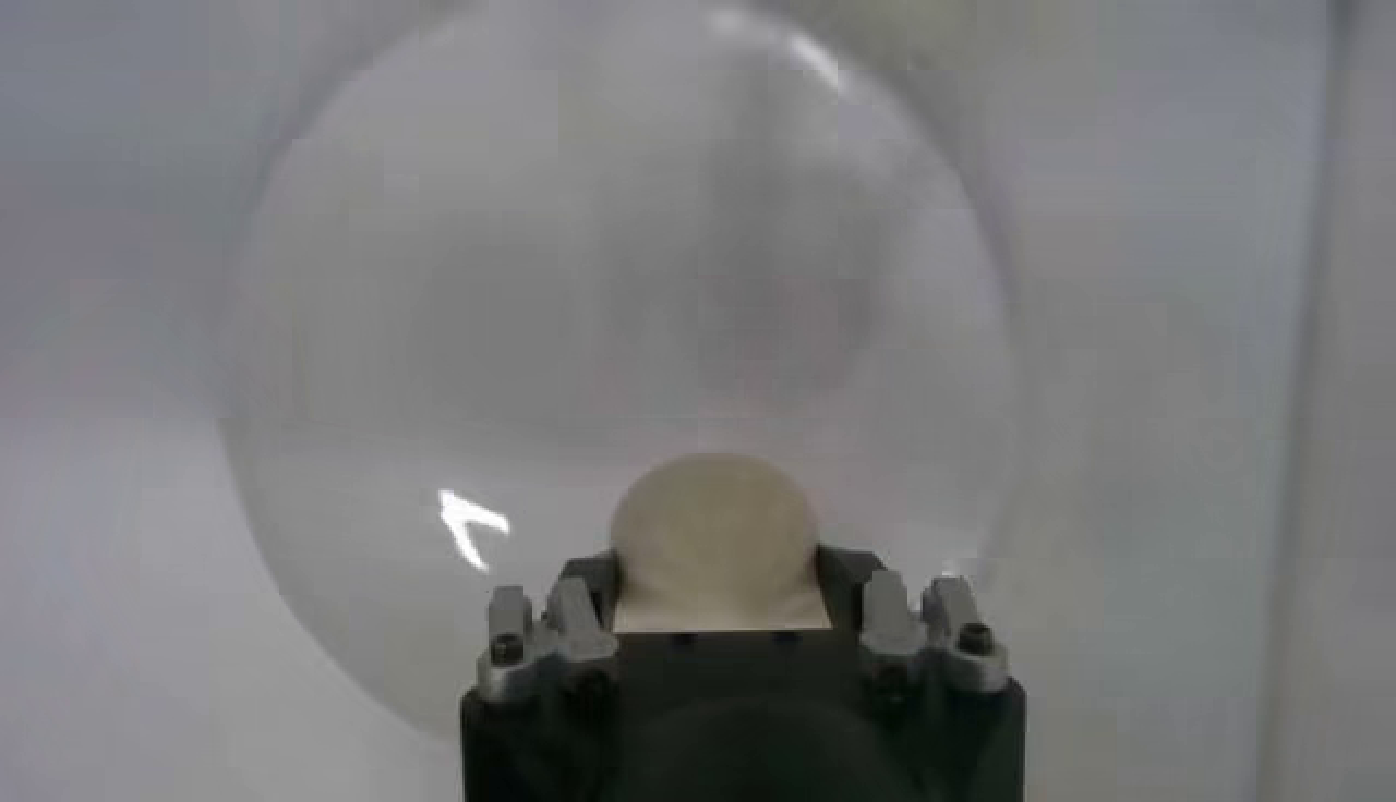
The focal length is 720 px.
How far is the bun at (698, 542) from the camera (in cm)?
22.1
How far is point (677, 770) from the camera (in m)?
0.125
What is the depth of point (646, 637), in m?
0.167
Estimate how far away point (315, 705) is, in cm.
30.2
